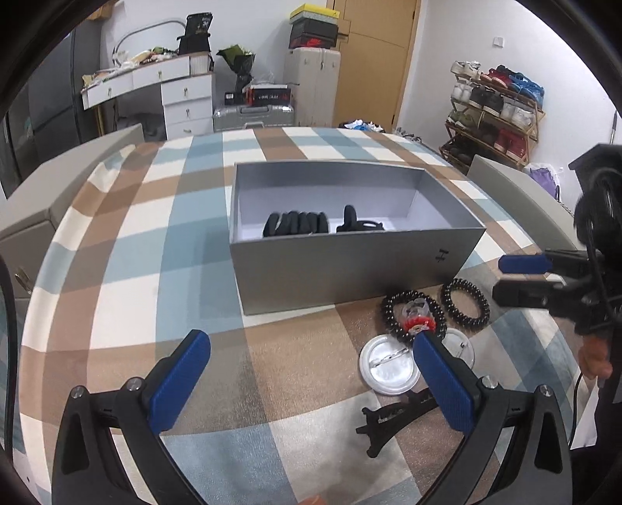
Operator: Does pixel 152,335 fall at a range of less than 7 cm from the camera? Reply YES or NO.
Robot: NO
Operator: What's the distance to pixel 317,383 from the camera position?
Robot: 12.8 cm
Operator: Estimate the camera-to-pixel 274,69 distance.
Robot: 142.2 cm
